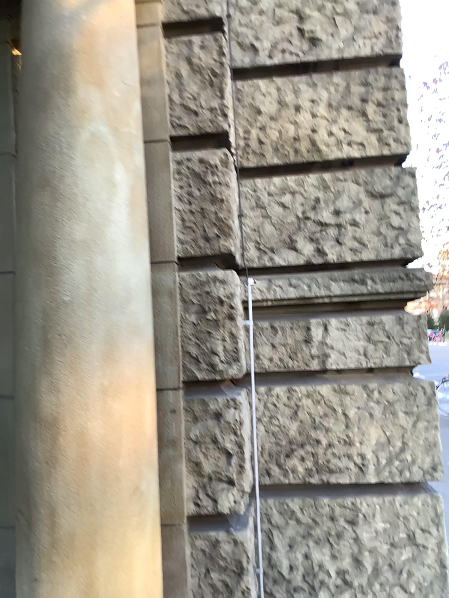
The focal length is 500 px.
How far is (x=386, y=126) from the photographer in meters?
2.41

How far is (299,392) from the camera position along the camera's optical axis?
2314 mm

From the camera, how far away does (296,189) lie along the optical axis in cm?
243

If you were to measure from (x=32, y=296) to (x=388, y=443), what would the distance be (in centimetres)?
168

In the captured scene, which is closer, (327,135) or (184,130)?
(184,130)

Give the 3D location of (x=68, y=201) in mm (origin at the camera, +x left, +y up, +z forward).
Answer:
(441, 260, 1406)

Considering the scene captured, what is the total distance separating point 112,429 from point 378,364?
1388 mm

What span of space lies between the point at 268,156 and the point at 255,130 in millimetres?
147

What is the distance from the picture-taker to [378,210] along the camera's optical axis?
2.38 m

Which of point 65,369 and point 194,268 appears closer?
point 65,369

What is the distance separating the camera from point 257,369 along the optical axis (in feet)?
7.73

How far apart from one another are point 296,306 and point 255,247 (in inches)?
13.9

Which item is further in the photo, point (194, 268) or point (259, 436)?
point (259, 436)

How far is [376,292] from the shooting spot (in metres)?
2.29

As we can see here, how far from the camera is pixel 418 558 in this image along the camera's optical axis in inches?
86.4

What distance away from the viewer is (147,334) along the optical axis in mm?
1484

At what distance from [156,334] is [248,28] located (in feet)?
5.43

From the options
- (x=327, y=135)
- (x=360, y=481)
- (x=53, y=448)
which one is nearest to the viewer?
(x=53, y=448)

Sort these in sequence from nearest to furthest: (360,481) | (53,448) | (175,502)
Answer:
(53,448), (175,502), (360,481)

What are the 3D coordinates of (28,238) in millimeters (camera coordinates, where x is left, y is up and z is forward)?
(563, 156, 1429)

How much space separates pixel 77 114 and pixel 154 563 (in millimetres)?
1320

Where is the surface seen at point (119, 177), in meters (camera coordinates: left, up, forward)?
(0.31, 0.34, 1.49)

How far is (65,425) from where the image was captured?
1336mm
